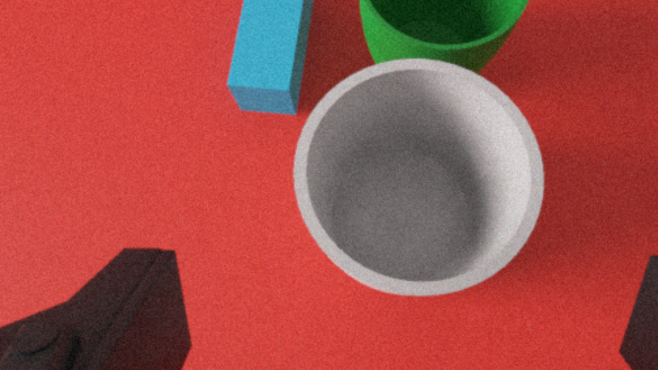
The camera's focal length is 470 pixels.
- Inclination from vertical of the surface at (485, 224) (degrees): 4°
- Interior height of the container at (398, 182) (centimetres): 5.6 cm
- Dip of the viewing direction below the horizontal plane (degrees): 73°
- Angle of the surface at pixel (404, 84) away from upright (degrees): 3°
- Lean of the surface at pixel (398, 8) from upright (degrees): 17°
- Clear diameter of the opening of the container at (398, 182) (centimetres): 5.9 cm
